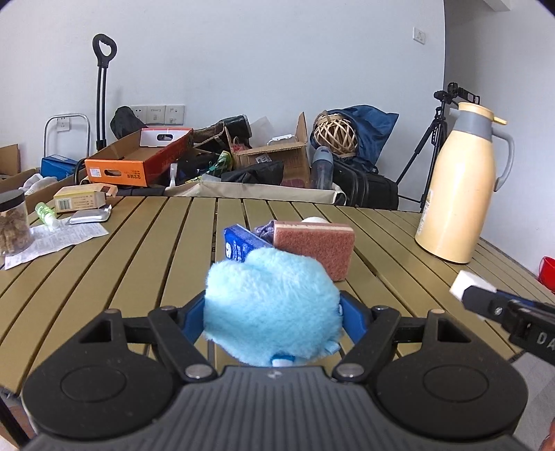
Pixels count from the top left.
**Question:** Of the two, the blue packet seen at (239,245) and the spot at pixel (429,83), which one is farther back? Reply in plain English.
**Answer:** Seen from the camera, of the blue packet seen at (239,245) and the spot at pixel (429,83) the further one is the spot at pixel (429,83).

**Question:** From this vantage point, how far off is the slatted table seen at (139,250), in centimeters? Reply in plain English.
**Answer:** The estimated depth of the slatted table seen at (139,250) from the camera is 35.2 cm.

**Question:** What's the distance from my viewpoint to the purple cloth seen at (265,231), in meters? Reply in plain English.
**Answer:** Relative to the camera, the purple cloth seen at (265,231) sits at a depth of 0.338 m.

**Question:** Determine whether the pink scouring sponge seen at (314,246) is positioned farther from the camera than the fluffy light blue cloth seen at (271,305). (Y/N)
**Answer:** Y.

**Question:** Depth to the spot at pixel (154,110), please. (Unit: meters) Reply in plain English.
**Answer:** The range from the camera to the spot at pixel (154,110) is 0.967 m.

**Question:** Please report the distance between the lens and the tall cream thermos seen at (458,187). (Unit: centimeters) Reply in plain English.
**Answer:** The range from the camera to the tall cream thermos seen at (458,187) is 38.8 cm.

